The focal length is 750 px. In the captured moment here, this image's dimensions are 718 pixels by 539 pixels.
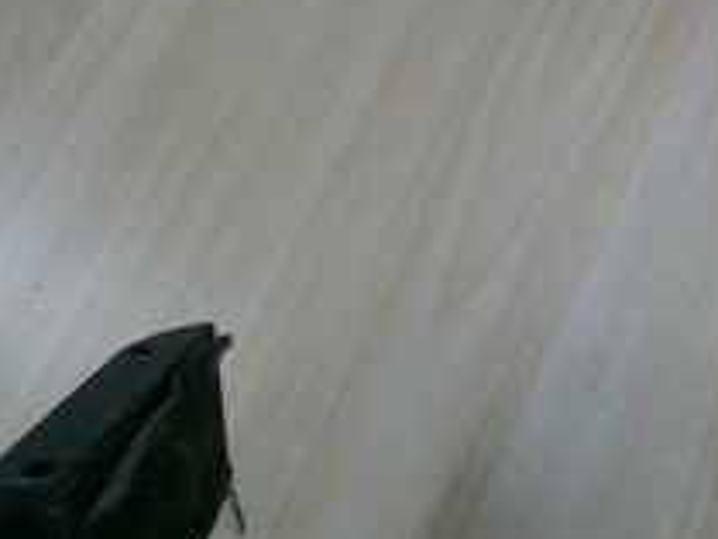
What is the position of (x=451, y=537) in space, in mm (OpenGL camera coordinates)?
(16, -46, -125)

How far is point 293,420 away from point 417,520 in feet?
0.11

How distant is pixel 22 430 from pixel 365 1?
0.14 m

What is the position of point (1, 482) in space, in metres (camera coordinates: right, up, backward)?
(-0.030, -0.018, -0.067)

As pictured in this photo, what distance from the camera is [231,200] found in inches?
7.36

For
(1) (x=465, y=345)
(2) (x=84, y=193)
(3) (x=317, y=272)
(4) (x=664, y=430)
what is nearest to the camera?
(4) (x=664, y=430)

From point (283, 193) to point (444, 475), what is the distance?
0.08 m

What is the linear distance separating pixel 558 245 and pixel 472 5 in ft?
0.23

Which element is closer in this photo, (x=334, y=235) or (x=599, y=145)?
(x=599, y=145)

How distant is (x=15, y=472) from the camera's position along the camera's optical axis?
0.223 feet

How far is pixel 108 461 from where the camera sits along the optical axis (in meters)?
0.07

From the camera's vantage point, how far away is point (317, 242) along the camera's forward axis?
6.60 inches

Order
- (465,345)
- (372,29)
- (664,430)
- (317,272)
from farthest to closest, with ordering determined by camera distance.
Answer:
(372,29)
(317,272)
(465,345)
(664,430)

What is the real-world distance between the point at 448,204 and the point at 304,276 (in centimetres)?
3.6

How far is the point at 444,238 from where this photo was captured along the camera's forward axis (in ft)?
0.50

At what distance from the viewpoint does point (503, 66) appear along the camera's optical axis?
6.40 inches

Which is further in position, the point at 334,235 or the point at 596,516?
the point at 334,235

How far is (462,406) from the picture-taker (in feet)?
0.44

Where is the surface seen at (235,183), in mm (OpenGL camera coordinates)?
(-30, 21, -189)

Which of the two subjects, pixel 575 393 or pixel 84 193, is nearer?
pixel 575 393

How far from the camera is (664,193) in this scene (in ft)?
0.43

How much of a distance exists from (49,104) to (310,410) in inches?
5.92

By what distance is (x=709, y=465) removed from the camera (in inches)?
4.28
